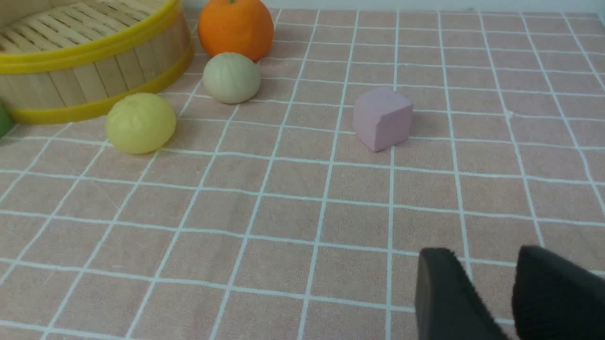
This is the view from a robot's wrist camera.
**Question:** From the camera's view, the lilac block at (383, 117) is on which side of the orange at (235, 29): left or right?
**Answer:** right

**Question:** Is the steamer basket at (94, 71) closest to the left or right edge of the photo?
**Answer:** left

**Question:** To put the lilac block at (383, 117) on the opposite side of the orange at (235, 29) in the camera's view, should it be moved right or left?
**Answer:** left

